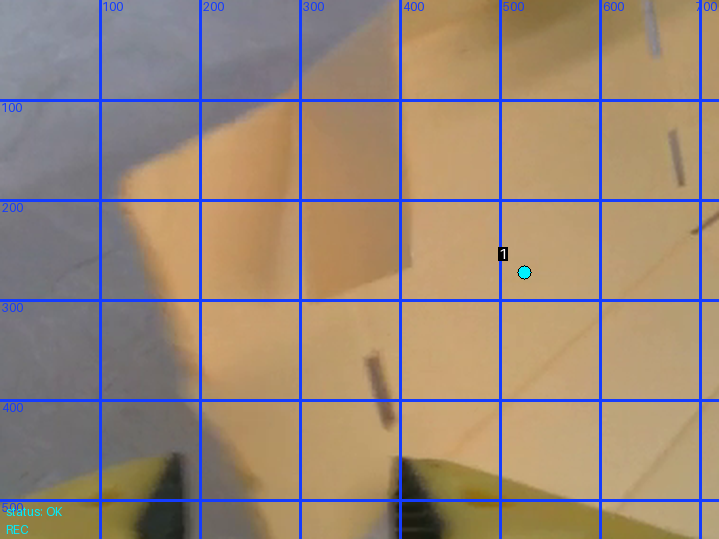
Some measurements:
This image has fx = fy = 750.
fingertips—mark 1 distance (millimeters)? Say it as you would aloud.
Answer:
One hundred thirty-seven millimetres
